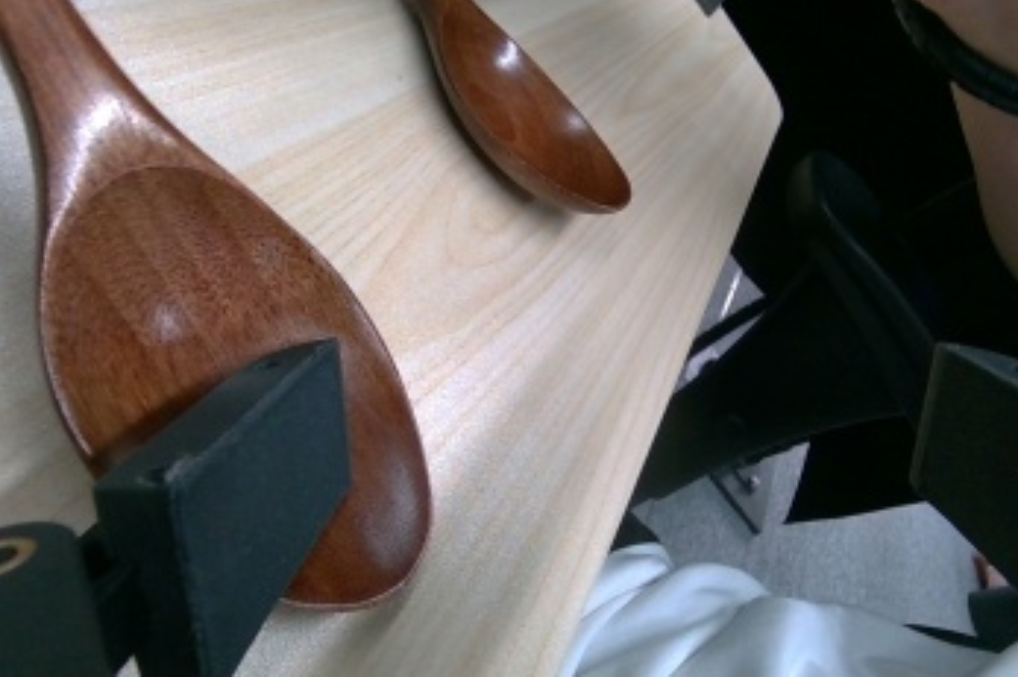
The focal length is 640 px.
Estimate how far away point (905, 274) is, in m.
0.33
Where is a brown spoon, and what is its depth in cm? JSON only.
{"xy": [189, 288], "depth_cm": 7.2}
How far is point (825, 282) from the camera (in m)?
0.32
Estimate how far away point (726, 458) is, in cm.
41.2
